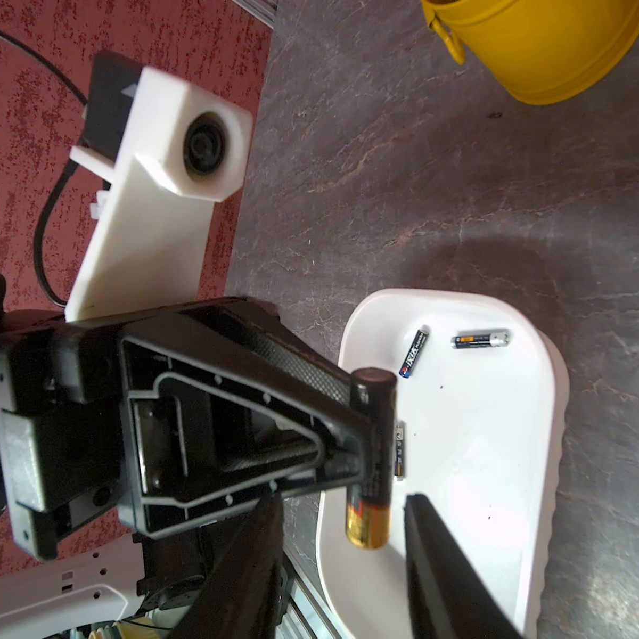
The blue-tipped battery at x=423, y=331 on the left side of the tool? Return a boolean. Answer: False
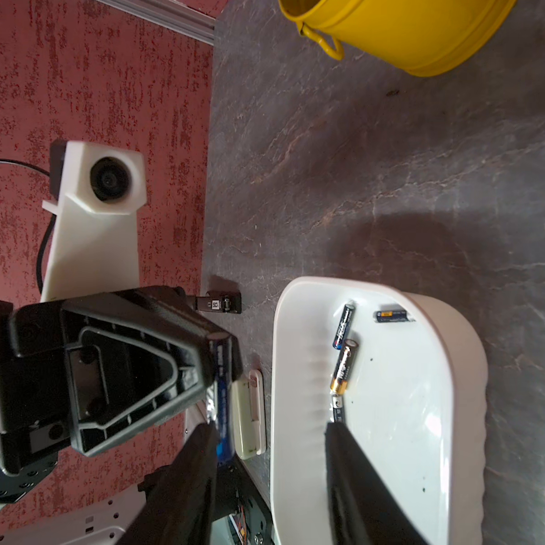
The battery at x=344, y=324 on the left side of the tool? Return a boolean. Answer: False
